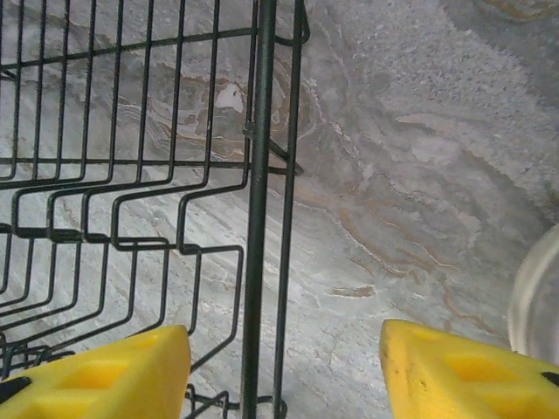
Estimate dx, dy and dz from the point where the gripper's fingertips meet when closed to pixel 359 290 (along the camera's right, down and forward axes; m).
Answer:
(0.045, 0.012, 0.107)

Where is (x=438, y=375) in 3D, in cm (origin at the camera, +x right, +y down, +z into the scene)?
(2.9, 3.1, 6.3)

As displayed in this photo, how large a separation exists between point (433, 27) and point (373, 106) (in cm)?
5.3

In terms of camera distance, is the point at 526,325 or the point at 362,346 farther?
the point at 362,346

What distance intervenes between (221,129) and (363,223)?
114mm

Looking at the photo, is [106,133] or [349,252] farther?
[106,133]

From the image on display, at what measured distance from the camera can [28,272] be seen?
0.944 feet

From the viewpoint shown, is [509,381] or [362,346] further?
[362,346]

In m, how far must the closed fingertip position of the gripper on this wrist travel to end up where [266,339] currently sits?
0.14

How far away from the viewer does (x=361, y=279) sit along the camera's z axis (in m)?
0.20

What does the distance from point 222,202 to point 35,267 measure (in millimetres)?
194

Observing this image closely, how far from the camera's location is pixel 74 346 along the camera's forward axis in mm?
279

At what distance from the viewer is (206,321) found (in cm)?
23.6

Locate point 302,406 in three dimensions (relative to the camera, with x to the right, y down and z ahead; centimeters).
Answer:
(1.4, 12.3, 21.2)

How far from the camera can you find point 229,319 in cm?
23.0

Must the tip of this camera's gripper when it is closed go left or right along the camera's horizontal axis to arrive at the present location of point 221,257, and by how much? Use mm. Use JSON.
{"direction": "left", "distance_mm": 41}

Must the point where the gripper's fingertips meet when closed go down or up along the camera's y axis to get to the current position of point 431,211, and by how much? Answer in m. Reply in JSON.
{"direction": "up", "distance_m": 0.034}

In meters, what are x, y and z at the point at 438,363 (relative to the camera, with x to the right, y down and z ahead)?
(0.031, 0.030, 0.067)

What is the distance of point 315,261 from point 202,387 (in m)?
0.12

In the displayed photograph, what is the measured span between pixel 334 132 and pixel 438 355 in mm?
157

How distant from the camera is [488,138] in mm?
178

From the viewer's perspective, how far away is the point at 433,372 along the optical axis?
2.51 inches

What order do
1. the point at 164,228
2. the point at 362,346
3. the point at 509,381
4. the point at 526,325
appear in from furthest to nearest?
1. the point at 164,228
2. the point at 362,346
3. the point at 526,325
4. the point at 509,381

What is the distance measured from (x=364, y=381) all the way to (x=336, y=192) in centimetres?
11.3

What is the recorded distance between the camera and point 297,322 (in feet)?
0.70

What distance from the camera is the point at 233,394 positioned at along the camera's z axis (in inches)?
8.98

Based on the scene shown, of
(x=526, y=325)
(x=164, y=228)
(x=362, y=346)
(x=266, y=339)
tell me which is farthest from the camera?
(x=164, y=228)
